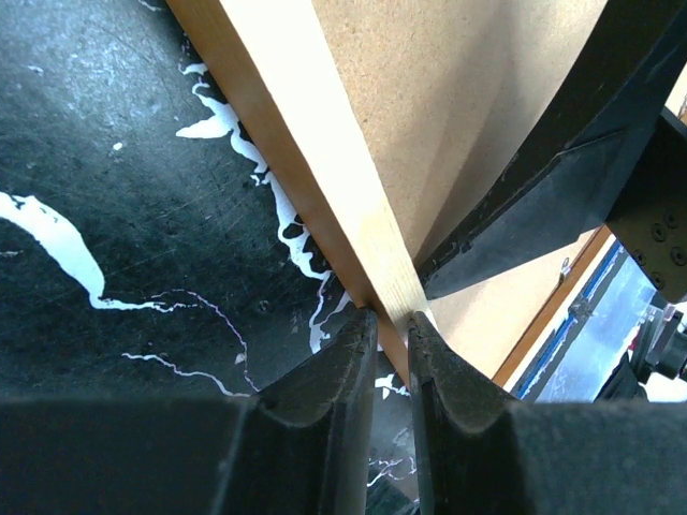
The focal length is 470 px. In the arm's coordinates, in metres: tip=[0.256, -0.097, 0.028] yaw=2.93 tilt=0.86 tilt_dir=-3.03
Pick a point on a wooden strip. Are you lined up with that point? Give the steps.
Wooden strip: pixel (259, 42)
Where the gripper would land if lowered vertically: (390, 317)
Gap right in the image ≈ -0.034 m
Gap up in the image ≈ 0.088 m
Image right, in the arm's axes = (cos(yaw), sin(yaw)) = (cos(2.93), sin(2.93)) = (-0.978, 0.210)
Image up, in the arm's axes = (-sin(yaw), cos(yaw)) = (-0.210, -0.978)
Move = gap right × image right + gap up × image up = -0.034 × (-0.978, 0.210) + 0.088 × (-0.210, -0.978) = (0.015, -0.093) m
Goal = tip + move = (0.256, -0.097) + (0.015, -0.093) = (0.271, -0.190) m
Distance to move = √(0.015² + (-0.093)²) = 0.094 m
Lined up (within 0.02 m)? 0.094 ≥ 0.02, so no
